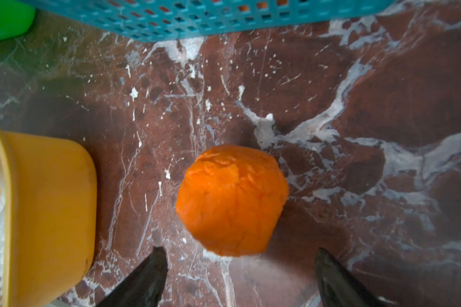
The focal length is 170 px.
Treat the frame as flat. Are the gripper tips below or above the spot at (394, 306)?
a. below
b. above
b.
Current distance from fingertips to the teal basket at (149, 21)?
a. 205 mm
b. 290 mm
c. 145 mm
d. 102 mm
c.
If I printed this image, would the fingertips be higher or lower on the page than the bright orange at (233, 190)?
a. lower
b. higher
a.
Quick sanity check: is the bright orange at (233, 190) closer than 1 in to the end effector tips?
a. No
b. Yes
a.
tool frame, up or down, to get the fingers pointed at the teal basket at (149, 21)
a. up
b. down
a.
